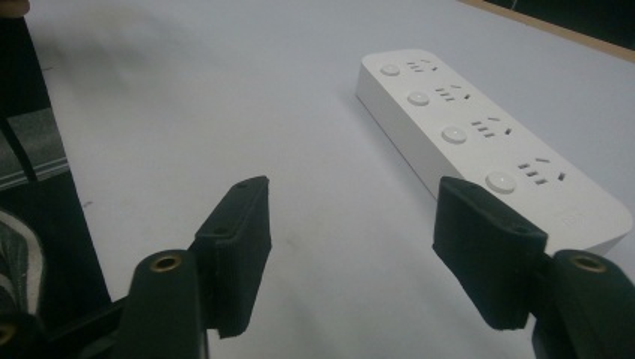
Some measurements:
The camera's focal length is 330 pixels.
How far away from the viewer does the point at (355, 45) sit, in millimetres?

It's 355 millimetres away.

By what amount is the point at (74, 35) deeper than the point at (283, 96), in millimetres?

Roughly 67 millimetres farther from the camera.

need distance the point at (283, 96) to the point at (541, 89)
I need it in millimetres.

It comes to 240 millimetres.

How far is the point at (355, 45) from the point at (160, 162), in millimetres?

approx 242 millimetres

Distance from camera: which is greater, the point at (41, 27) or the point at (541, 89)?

the point at (41, 27)

